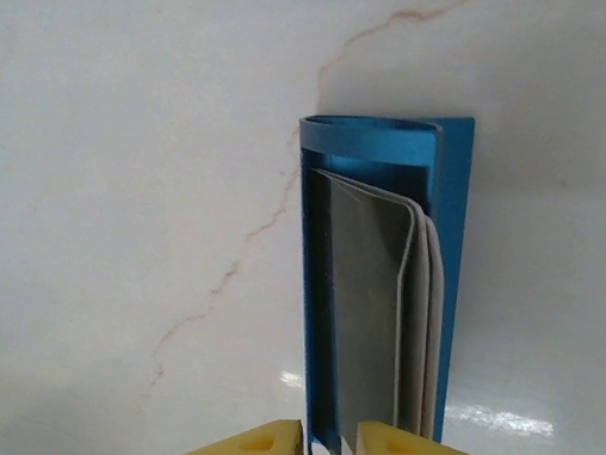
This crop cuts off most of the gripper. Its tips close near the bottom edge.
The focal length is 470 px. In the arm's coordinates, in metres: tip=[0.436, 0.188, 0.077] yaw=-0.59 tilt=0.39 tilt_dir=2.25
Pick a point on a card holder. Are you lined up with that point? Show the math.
Card holder: at (385, 180)
Going straight down, the gripper lands at: (370, 370)
Gap right in the image ≈ -0.001 m
Gap up in the image ≈ 0.046 m
Image right, in the arm's axes = (cos(yaw), sin(yaw)) = (cos(-0.59), sin(-0.59)) = (0.831, -0.556)
Image up, in the arm's axes = (-sin(yaw), cos(yaw)) = (0.556, 0.831)
Move = gap right · image right + gap up · image up = -0.001 · (0.831, -0.556) + 0.046 · (0.556, 0.831) = (0.025, 0.039) m
Goal = tip + move = (0.436, 0.188) + (0.025, 0.039) = (0.461, 0.227) m
Length of the move = √(0.025² + 0.039²) = 0.046 m
Lined up (within 0.02 m)? 0.046 ≥ 0.02, so no
